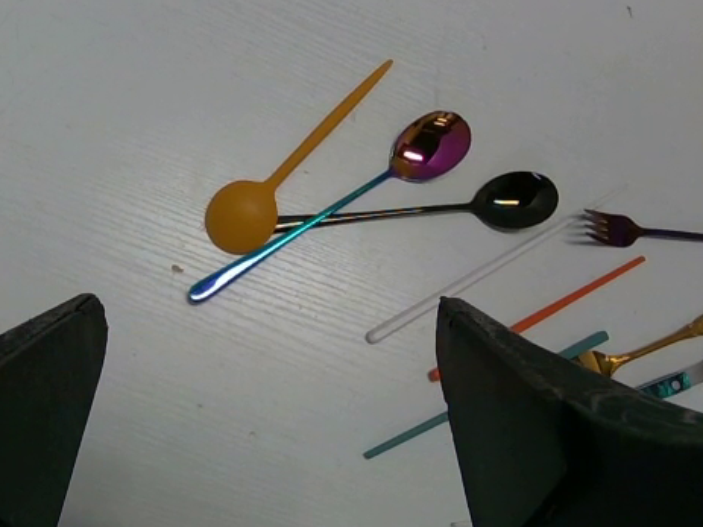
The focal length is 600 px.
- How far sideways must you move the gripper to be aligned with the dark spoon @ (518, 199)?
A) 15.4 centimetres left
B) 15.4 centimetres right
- B
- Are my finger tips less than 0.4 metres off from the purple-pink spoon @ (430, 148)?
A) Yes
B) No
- A
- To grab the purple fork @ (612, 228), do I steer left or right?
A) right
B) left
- A
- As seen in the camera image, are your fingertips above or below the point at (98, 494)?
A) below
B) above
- B
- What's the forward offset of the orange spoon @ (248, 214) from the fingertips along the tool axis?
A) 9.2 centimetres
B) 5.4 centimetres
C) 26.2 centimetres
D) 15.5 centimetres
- D
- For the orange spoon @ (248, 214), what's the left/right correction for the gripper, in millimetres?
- 20 millimetres left
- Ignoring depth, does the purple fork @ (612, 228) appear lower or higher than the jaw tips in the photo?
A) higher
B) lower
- A
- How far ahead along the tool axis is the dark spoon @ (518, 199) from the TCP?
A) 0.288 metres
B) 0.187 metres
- B
